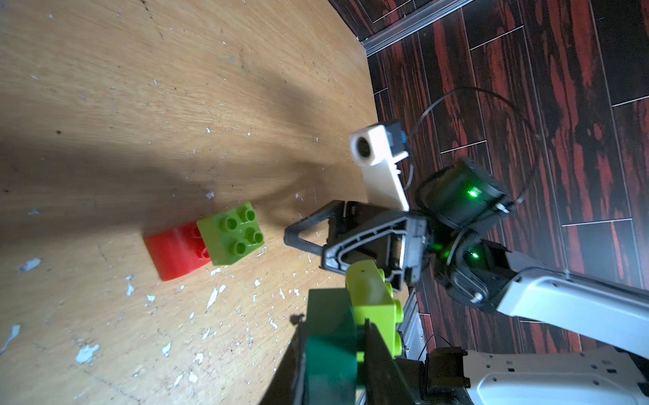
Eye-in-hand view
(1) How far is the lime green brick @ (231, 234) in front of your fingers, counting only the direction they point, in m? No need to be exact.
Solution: 0.07 m from the fingertips.
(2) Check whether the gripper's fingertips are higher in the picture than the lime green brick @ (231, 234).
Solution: No.
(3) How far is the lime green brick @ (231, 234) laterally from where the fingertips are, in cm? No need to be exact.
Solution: Estimate: 7 cm to the left.
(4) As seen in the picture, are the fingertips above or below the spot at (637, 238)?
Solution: The fingertips appear below the spot at (637, 238) in the picture.
